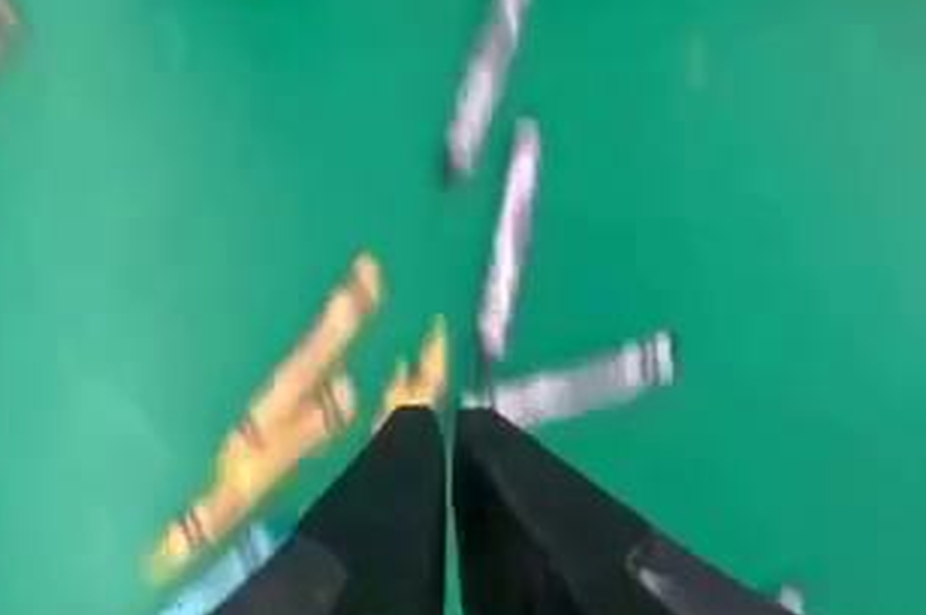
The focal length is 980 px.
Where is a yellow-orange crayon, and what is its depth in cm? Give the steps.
Location: (263, 462)
Opposite edges: (148, 569), (351, 383)
Apparent size = √((351 - 148)² + (569 - 383)²) = 275 px
Actual size ≈ 9.4 cm
Depth = focal length · actual size / apparent size = 980 · 9.4 / 275 = 33.5 cm
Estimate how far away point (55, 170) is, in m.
0.349
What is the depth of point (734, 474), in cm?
36.2
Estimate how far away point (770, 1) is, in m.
0.386
